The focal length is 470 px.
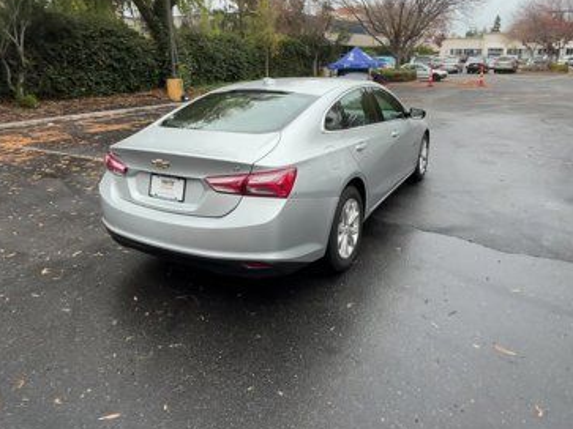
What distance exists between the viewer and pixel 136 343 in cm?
297

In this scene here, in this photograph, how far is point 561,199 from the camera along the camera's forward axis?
5.41m

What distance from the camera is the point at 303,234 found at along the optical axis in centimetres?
316

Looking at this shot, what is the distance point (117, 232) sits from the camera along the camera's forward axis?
3.45 metres

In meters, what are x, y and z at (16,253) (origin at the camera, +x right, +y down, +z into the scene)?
(-2.35, 0.31, 4.19)

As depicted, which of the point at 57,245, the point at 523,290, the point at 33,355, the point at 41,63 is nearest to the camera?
the point at 33,355

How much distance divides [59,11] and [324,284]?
14248mm

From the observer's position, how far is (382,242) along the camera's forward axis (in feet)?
14.1

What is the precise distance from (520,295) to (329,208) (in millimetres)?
1516

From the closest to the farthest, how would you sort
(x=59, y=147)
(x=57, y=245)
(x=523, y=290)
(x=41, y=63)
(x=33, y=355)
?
1. (x=33, y=355)
2. (x=523, y=290)
3. (x=57, y=245)
4. (x=59, y=147)
5. (x=41, y=63)

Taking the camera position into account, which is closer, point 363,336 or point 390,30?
point 363,336

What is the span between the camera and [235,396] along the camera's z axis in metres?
2.55

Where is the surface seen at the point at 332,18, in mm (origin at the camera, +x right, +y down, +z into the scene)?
(2946, -12625, 28361)

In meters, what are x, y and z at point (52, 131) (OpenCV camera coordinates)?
(-5.18, -1.89, 10.33)

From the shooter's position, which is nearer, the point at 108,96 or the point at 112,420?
the point at 112,420

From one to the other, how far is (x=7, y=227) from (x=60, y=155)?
11.6 feet

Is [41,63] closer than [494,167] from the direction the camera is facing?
No

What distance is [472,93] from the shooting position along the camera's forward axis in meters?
19.6

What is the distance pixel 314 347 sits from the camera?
9.52 ft

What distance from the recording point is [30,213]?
511cm

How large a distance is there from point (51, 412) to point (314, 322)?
153 cm

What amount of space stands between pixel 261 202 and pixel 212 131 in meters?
0.83

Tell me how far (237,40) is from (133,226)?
21.2 meters
